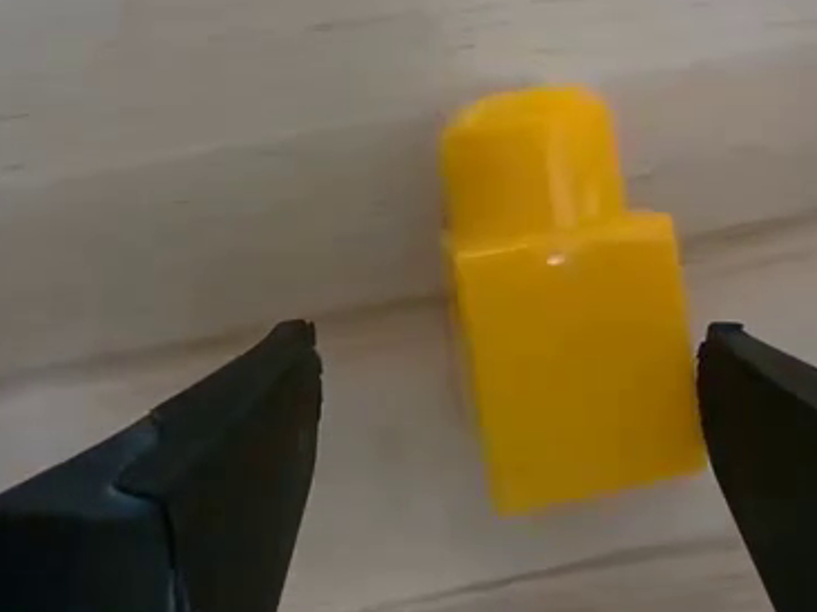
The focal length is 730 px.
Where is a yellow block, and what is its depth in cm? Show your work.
Position in the image: (568, 322)
Edges: (527, 87), (608, 492)
Span in the image = sqrt((608 - 527)^2 + (492 - 87)^2) = 413 px
Real span: about 6.0 cm
Distance = focal length * real span / span in the image = 730 * 6.0 / 413 = 10.6 cm
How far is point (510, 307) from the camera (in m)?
0.099
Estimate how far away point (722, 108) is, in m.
0.129
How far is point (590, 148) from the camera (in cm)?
10.5
